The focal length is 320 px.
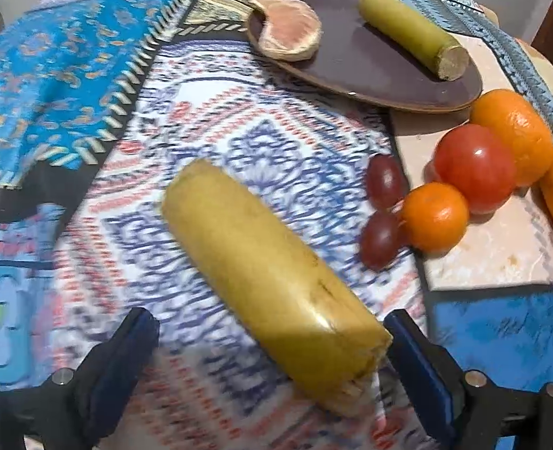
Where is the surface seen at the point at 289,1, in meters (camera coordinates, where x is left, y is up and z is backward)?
(-0.011, 0.178, -0.207)

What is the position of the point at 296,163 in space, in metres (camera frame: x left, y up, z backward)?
(-0.010, 0.032, -0.160)

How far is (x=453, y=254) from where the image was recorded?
140 millimetres

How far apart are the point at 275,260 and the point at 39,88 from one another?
217 millimetres

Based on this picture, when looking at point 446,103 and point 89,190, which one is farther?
point 446,103

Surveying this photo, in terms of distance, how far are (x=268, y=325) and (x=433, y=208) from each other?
0.286 feet

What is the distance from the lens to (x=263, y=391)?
105mm

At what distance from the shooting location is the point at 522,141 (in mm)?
138

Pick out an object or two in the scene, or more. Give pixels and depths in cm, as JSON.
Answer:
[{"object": "yellow stalk", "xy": [274, 286], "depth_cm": 10.2}]

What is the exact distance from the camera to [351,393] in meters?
0.091

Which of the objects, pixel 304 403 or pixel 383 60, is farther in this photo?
pixel 383 60

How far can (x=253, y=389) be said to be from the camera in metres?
0.106

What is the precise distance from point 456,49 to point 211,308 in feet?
0.783

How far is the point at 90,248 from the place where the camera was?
11.7 centimetres

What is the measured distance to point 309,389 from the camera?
0.096 m

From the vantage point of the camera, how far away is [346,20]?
23.8 cm

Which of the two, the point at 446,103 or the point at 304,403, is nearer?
the point at 304,403
